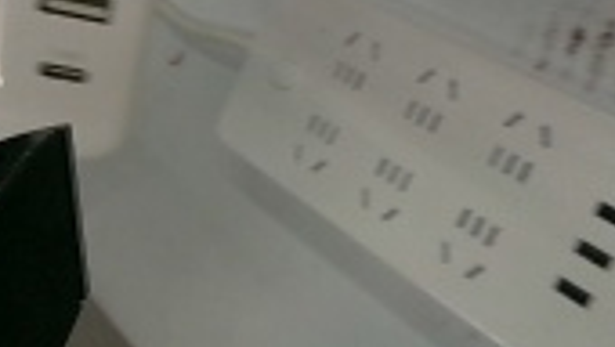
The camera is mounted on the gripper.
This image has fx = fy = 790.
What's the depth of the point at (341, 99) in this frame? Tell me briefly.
The point at (341, 99) has a depth from the camera of 33.0 centimetres.
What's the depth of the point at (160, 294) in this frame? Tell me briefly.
The point at (160, 294) has a depth from the camera of 42.4 centimetres.
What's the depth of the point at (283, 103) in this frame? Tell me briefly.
The point at (283, 103) has a depth from the camera of 35.0 centimetres.
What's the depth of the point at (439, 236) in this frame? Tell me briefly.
The point at (439, 236) has a depth from the camera of 29.1 centimetres.
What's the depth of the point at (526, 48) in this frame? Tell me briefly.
The point at (526, 48) has a depth from the camera of 31.1 centimetres.
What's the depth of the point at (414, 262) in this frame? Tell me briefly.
The point at (414, 262) has a depth from the camera of 29.7 centimetres.
